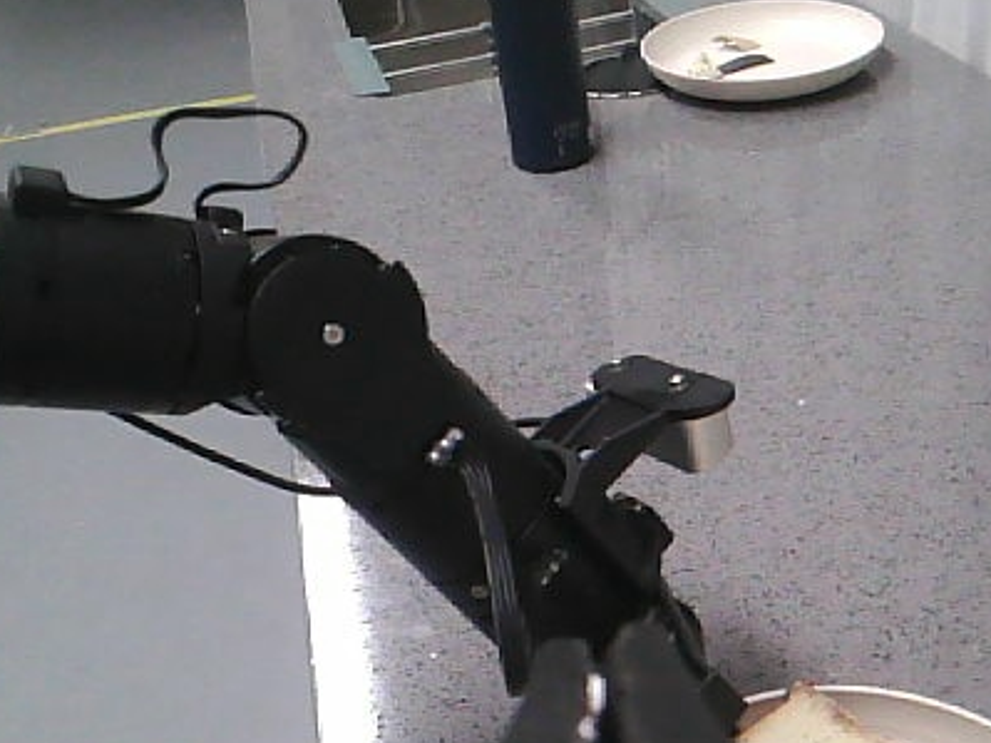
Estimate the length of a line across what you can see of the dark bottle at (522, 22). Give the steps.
True size ≈ 6.5 cm
Edge pixels: (491, 27), (574, 16)
Size in pixels = √((574 - 491)² + (27 - 16)²) = 84 px
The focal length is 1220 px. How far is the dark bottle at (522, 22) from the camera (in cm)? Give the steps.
Depth = focal length · true size / size in pixels = 1220 · 6.5 / 84 = 94.4 cm
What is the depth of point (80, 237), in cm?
31.8
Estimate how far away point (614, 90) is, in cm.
113.7
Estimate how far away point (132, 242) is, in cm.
32.4
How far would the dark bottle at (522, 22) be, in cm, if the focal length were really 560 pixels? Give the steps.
Depth = focal length · true size / size in pixels = 560 · 6.5 / 84 = 43.3 cm
